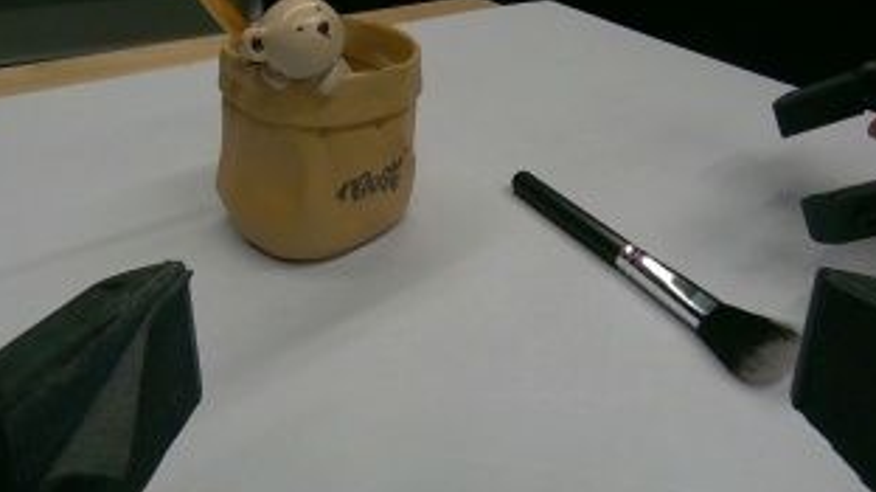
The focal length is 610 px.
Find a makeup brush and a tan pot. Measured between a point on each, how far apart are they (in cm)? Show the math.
Makeup brush: pixel (753, 341), depth ≈ 22.3 cm
Tan pot: pixel (318, 156), depth ≈ 22.4 cm
Difference across the image ≈ 17.3 cm
Depth difference = 22.4 − 22.3 = 0.1 cm
Straight-line distance = √(difference across the image² + depth difference²) = √(17.3² + 0.1²) = 17.3 cm
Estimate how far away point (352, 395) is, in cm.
20.1
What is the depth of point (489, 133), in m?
0.367
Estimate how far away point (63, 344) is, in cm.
6.4
